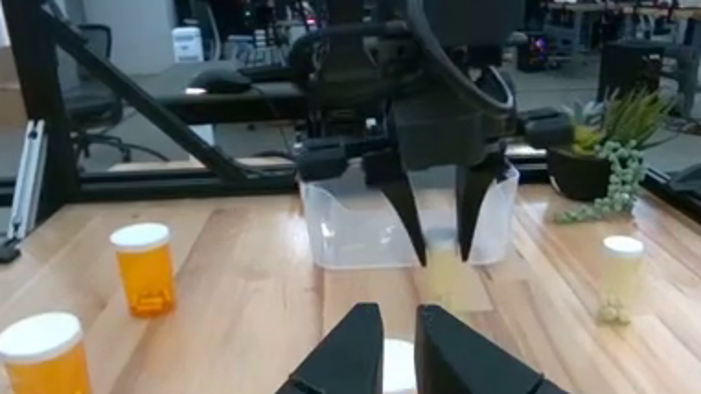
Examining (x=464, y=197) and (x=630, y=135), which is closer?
(x=464, y=197)

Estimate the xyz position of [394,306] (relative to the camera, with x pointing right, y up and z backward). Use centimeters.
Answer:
(3.5, -8.8, -47.6)

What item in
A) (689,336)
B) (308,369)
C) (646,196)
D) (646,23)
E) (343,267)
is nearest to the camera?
(308,369)

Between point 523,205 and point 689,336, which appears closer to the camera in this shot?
point 689,336

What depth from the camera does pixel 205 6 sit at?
4127mm

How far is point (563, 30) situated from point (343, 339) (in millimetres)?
4821

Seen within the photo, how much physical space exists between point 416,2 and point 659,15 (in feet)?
13.751

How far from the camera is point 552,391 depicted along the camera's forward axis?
7.1 centimetres

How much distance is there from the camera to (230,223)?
0.665m

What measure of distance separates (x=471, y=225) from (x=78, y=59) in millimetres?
518

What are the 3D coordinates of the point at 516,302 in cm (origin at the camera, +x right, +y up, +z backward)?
(13.2, -8.5, -47.6)

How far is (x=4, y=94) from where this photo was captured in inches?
168.29

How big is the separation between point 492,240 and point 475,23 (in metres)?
0.270

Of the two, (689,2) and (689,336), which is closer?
(689,336)

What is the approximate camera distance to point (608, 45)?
409.4 centimetres

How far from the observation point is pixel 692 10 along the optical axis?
368.1 centimetres

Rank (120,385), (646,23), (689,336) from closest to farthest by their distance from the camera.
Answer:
1. (120,385)
2. (689,336)
3. (646,23)

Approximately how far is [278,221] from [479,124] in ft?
1.197

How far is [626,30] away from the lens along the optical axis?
4.305 meters

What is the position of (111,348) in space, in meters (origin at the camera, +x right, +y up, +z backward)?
(-0.175, -0.111, -0.431)

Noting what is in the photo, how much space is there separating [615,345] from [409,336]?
0.144m

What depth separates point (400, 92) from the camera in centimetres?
34.8

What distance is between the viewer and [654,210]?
65.6cm
